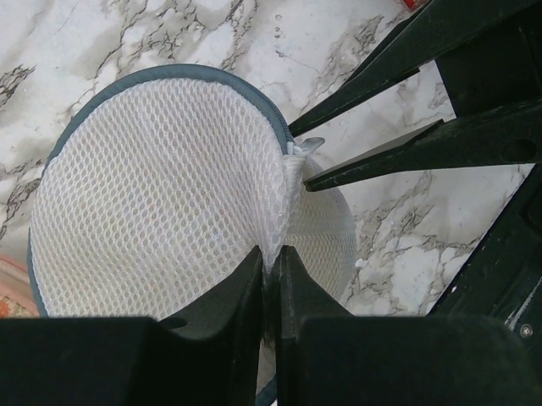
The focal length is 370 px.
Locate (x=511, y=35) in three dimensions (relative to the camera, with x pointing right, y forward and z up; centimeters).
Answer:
(7.1, 10.5, 5.0)

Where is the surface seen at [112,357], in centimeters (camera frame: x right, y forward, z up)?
(-1.4, 3.2, -1.3)

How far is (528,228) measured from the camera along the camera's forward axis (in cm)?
32.9

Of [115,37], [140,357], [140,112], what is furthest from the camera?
[115,37]

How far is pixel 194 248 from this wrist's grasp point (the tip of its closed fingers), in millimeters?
34

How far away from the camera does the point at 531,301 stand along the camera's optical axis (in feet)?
1.031

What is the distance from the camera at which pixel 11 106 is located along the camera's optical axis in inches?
11.55

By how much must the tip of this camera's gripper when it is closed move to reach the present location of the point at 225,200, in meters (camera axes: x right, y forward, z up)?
(-0.019, 0.003, 0.022)

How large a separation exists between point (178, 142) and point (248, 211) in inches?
1.78

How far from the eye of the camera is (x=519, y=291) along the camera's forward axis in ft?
1.040

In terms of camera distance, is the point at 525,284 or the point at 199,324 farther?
the point at 525,284

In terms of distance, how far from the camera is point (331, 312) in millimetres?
78

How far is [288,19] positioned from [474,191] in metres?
0.233

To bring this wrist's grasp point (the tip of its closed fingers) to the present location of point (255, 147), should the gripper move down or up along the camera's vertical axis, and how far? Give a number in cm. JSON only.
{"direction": "up", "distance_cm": 4.1}

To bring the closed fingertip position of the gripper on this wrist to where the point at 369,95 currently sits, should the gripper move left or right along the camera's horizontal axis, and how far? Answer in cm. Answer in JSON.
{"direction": "right", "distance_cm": 3.5}

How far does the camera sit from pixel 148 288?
16.8cm

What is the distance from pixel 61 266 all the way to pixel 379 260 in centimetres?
23.2

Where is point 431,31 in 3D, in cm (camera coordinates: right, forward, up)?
(4.9, 11.0, 5.2)

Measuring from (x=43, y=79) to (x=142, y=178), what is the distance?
0.653ft

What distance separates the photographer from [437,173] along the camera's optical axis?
32.7 centimetres

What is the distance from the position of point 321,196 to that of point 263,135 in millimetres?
55

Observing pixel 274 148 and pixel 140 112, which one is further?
pixel 140 112

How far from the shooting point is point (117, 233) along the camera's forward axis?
0.173 metres

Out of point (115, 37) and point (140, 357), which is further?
point (115, 37)

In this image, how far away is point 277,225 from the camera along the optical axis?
0.418ft

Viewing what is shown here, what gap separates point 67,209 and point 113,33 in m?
0.198

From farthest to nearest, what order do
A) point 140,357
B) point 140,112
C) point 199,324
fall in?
1. point 140,112
2. point 199,324
3. point 140,357
